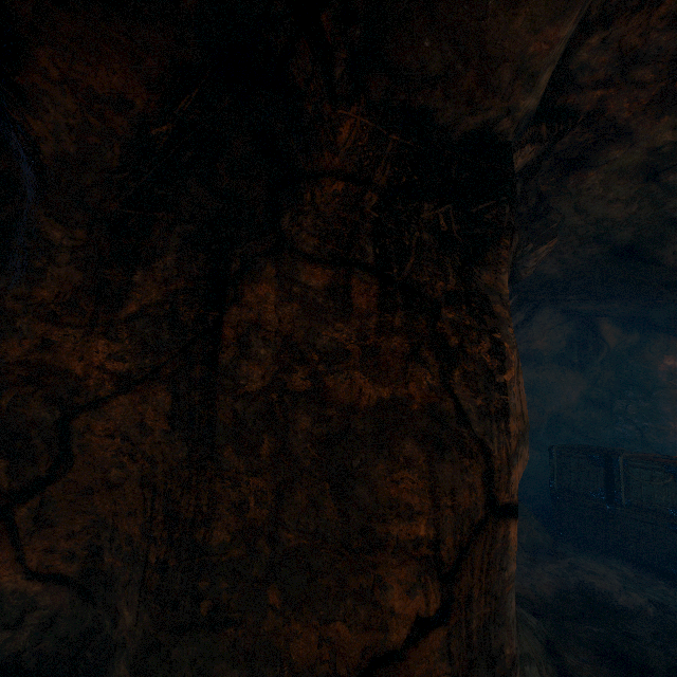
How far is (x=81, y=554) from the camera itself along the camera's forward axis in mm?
2697

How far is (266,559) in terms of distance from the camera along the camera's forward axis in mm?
2291

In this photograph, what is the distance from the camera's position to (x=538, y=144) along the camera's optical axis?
335 cm

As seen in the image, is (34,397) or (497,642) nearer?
(497,642)

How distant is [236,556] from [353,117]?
10.3 ft

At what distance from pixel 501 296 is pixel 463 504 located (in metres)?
1.56

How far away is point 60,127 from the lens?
229 centimetres

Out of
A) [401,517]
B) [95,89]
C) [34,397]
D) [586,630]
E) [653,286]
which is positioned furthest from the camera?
[653,286]

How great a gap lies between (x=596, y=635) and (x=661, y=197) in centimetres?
525

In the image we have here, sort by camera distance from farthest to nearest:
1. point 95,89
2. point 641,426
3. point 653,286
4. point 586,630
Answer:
point 641,426 → point 653,286 → point 586,630 → point 95,89

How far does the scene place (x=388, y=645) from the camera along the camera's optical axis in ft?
6.11

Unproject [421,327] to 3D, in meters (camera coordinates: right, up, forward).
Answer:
(0.58, 0.08, 2.38)

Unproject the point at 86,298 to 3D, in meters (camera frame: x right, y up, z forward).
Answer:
(-1.93, 0.30, 2.60)

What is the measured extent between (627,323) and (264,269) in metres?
11.7

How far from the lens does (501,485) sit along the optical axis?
7.32 ft

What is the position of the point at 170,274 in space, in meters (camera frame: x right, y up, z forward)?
(-1.34, 0.51, 2.71)

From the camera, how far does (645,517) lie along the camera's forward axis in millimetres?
5844

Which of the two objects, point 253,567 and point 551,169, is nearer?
point 253,567

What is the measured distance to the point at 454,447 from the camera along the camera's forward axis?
2.16 metres

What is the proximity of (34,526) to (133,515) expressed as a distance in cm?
72

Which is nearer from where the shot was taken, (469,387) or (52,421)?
(469,387)

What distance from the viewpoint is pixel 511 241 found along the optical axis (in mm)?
2893

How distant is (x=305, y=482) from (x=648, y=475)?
6927 mm
